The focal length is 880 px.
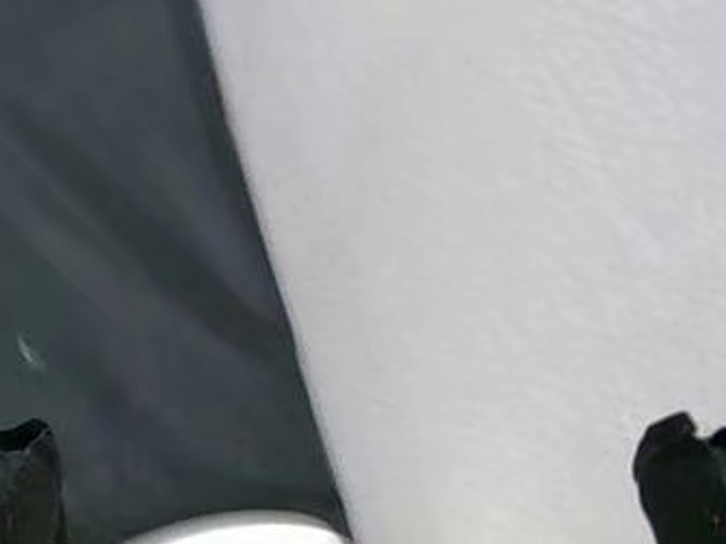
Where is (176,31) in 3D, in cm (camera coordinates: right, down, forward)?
(-6.1, -7.9, 28.5)

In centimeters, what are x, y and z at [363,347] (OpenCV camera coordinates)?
(0.0, 1.8, 20.6)

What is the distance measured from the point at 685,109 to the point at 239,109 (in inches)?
6.72

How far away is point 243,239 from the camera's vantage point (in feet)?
0.770

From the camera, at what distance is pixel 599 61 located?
142 millimetres

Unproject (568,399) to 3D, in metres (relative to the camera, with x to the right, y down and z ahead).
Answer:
(0.034, 0.021, 0.147)

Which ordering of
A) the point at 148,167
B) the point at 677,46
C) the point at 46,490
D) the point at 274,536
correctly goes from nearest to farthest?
the point at 46,490 < the point at 677,46 < the point at 274,536 < the point at 148,167

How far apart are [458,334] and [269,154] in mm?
103

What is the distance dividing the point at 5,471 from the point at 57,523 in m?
0.019

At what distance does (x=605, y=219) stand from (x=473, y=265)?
0.113 feet

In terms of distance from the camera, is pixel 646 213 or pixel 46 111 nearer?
pixel 646 213

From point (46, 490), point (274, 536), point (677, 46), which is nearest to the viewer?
point (46, 490)

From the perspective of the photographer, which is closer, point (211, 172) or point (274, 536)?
point (274, 536)

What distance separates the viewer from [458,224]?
17.5 centimetres

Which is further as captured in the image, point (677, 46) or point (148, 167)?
point (148, 167)

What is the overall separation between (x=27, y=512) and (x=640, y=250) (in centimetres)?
9.5

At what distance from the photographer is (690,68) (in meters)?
0.127

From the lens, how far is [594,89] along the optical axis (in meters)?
0.143

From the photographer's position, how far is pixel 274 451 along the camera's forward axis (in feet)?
0.638

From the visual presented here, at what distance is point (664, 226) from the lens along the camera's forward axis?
131 mm

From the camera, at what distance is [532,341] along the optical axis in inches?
6.13

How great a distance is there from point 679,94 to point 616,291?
0.030 meters

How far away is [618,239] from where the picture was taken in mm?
139
